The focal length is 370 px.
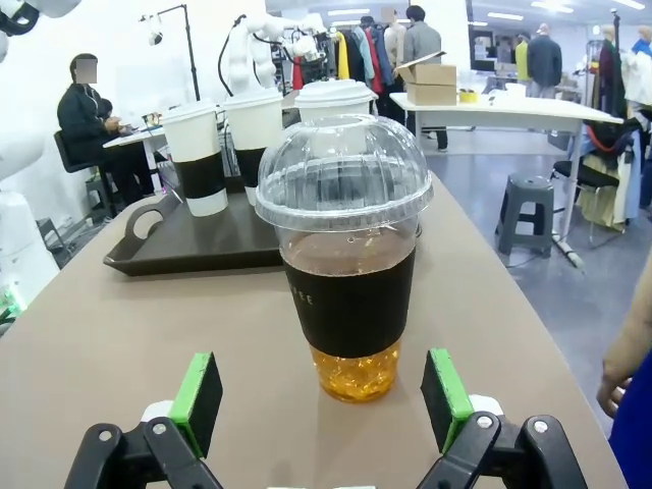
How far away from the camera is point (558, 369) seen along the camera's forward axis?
235mm

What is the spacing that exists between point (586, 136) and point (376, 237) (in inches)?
112.92

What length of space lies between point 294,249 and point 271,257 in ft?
0.73

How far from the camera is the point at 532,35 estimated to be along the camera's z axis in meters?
4.59

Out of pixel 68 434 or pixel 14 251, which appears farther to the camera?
pixel 14 251

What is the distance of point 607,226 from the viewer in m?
2.14

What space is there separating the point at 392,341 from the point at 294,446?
0.301ft

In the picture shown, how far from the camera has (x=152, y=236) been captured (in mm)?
509

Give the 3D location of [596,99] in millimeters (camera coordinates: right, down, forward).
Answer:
(3388, -1954, 3450)

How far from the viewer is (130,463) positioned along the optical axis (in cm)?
8.2

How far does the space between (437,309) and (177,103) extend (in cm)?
244.7

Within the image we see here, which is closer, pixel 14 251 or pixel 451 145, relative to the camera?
pixel 14 251

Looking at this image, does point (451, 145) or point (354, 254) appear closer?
point (354, 254)

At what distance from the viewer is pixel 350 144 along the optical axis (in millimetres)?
164

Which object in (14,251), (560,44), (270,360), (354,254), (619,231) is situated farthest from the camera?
(560,44)

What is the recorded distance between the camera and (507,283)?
0.34 m

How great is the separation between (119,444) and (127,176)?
2.88 m

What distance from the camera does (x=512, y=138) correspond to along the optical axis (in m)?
4.43

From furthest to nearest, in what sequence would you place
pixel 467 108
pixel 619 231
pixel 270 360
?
pixel 619 231 → pixel 467 108 → pixel 270 360

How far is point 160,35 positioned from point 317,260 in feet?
8.52

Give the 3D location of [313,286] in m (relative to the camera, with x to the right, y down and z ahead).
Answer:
(-0.007, 0.016, 0.184)

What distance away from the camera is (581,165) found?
84.67 inches

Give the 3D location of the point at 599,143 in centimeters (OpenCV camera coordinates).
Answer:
(191.0, -78.2, 199.8)
